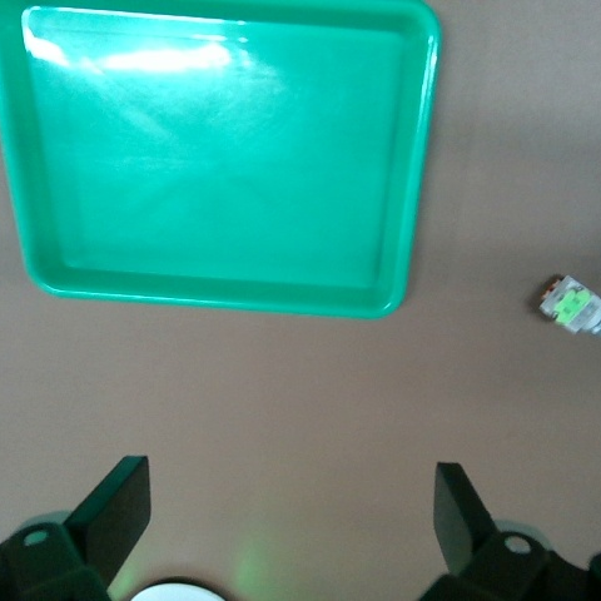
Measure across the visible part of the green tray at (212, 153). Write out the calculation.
True size ~ 33.5 cm
Opposite edges: (5, 159), (423, 159)
Size in the image = 423 - 5 = 418 px
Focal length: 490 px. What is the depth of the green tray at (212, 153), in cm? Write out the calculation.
Depth = focal length * true size / size in the image = 490 * 33.5 / 418 = 39.3 cm
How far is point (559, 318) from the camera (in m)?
0.439
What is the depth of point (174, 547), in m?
0.602
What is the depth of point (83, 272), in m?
0.449
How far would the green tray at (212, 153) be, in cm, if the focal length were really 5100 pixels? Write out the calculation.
Depth = focal length * true size / size in the image = 5100 * 33.5 / 418 = 408.7 cm
